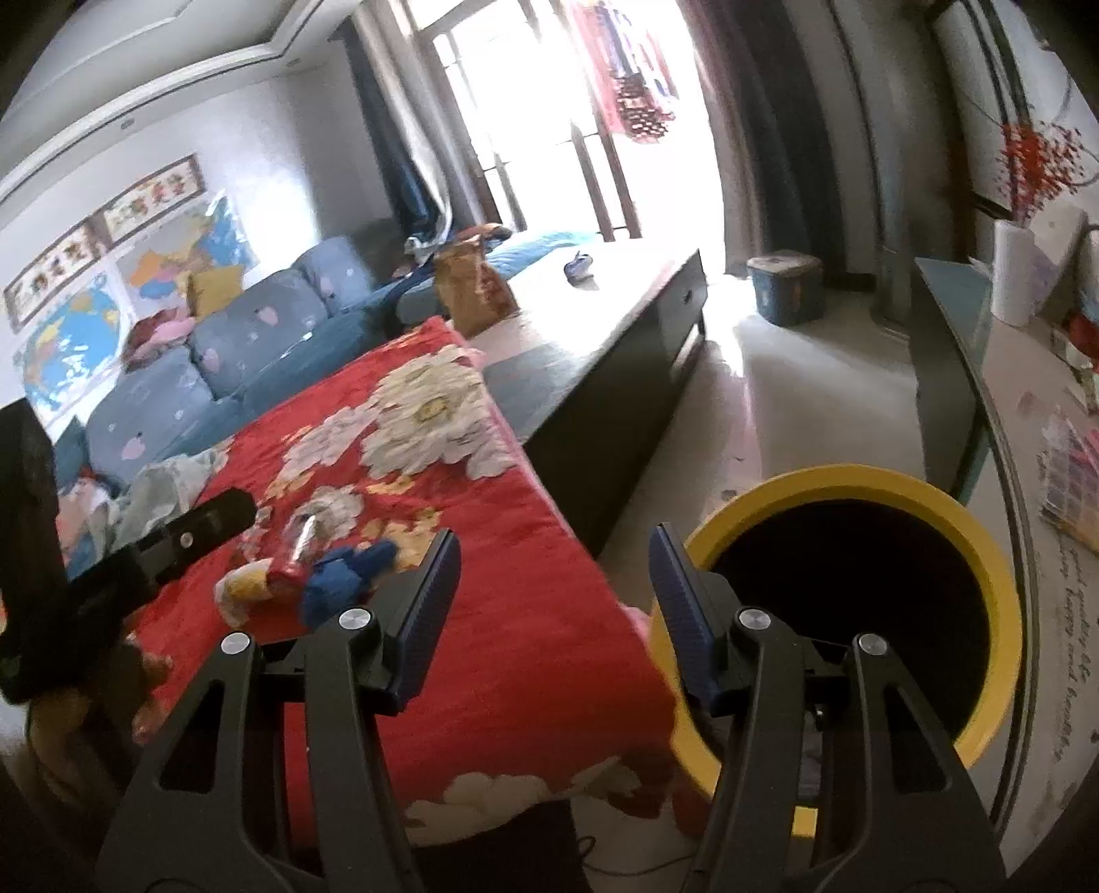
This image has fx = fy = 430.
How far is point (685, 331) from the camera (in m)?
1.307
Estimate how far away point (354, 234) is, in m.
2.741
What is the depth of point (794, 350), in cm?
135.3
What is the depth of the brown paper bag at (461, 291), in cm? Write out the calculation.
True span ≈ 17.3 cm
Opposite edges: (442, 302), (497, 271)
Span in the image = √((497 − 442)² + (302 − 271)²) = 63 px
Distance from the camera = focal length × true span ÷ span in the image = 430 × 17.3 ÷ 63 = 118.1 cm
